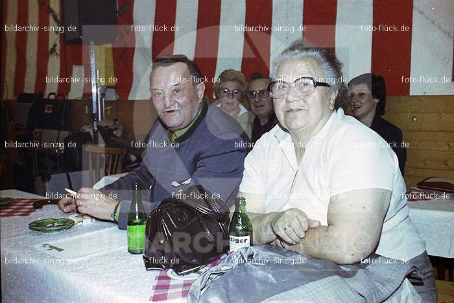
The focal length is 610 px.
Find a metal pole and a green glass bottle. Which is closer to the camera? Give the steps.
Metal pole: pixel (94, 91), depth ~ 374.4 cm
Green glass bottle: pixel (136, 222), depth ~ 165.8 cm
Depths: 165.8 < 374.4
Closer to the camera: green glass bottle
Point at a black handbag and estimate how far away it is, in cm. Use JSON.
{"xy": [186, 231], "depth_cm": 147.2}
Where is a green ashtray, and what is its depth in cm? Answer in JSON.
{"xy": [51, 224], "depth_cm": 183.9}
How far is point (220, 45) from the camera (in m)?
3.213
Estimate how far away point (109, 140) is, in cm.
442.8
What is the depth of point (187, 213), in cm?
148.4
